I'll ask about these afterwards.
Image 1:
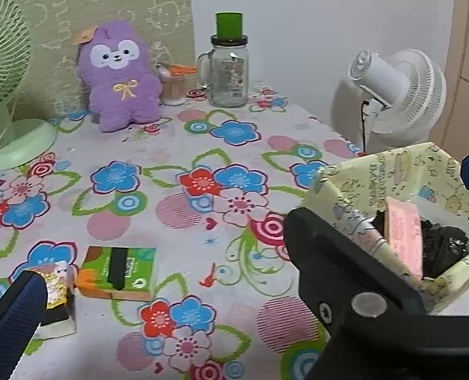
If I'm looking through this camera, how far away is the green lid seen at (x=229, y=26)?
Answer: About 56.5 cm.
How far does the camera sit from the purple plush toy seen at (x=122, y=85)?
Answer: Estimated at 54.1 cm.
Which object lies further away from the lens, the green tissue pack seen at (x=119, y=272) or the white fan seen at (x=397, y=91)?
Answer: The white fan.
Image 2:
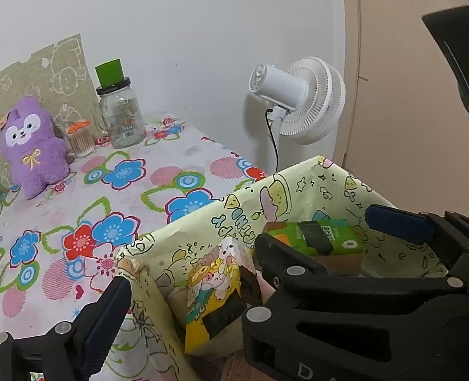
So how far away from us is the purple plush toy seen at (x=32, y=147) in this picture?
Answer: Depth: 34.7 cm.
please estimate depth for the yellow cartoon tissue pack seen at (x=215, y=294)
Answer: Approximately 13.7 cm.
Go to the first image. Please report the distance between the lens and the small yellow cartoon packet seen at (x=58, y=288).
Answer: Close to 26.7 cm.
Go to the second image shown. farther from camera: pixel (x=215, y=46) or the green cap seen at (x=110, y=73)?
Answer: Probably pixel (x=215, y=46).
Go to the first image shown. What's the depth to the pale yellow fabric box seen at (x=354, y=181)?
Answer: It's roughly 32.5 cm from the lens.
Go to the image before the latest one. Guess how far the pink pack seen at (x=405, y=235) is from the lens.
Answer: I'd say 28.2 cm.
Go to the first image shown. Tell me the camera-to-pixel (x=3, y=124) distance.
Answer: Somewhere near 47.2 cm.
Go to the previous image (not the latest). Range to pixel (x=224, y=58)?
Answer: It's roughly 59.6 cm from the lens.
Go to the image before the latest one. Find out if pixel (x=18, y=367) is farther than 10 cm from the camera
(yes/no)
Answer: yes
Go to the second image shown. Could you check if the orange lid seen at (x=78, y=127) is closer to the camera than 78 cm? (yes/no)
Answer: yes
